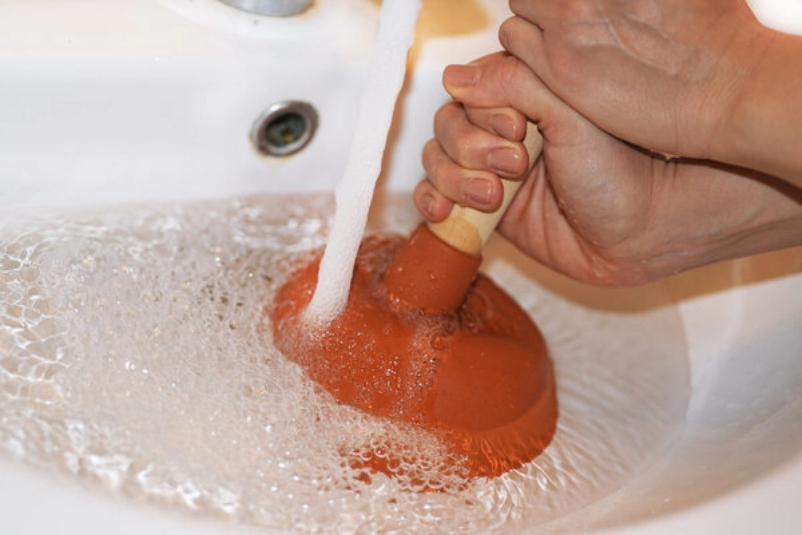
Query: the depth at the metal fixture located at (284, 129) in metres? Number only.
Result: 0.780
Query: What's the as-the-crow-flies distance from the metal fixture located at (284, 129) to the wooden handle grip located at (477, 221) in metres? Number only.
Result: 0.122
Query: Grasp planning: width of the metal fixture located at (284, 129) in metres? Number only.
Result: 0.035
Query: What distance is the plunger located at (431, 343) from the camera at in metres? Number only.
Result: 0.704
